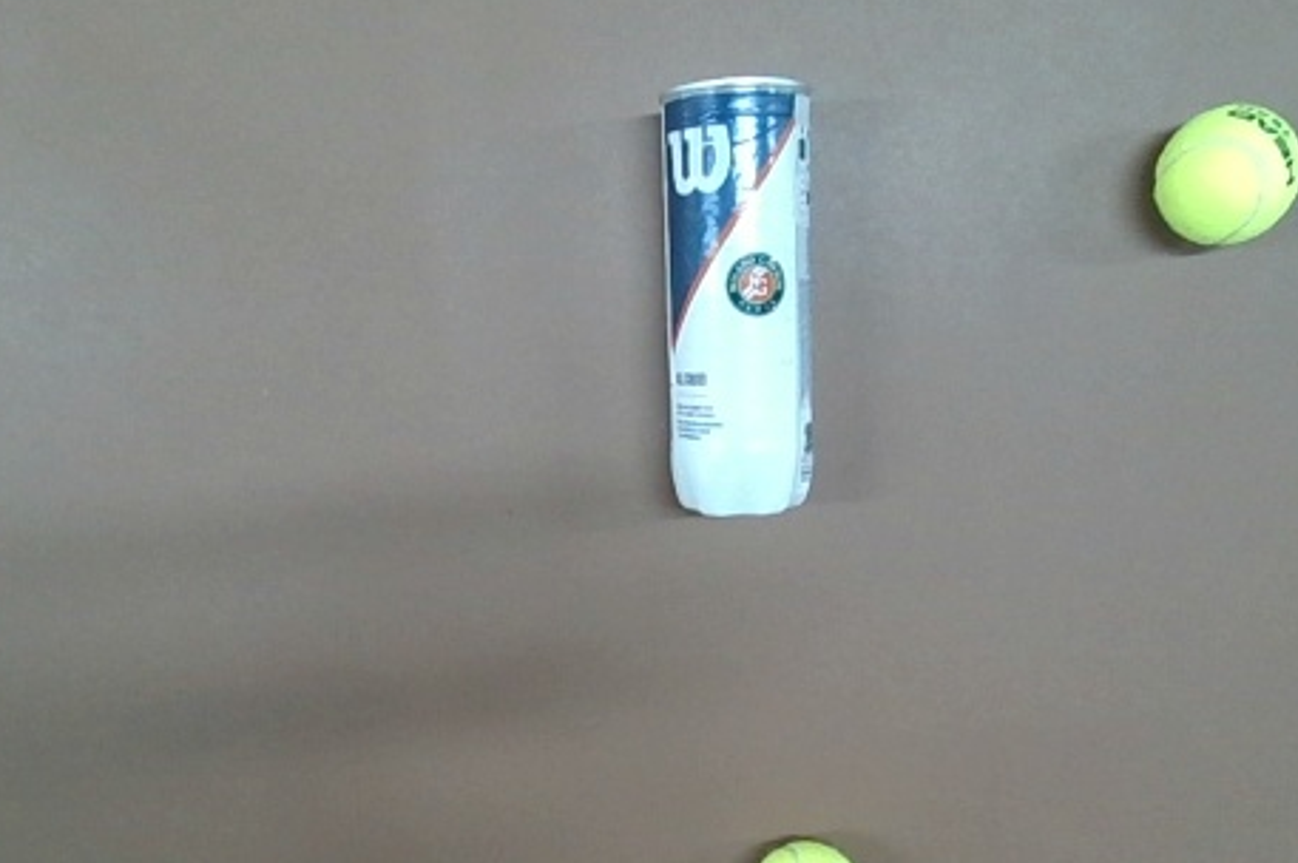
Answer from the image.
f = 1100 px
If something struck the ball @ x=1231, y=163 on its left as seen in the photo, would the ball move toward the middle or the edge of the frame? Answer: the edge
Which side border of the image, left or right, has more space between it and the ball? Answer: left
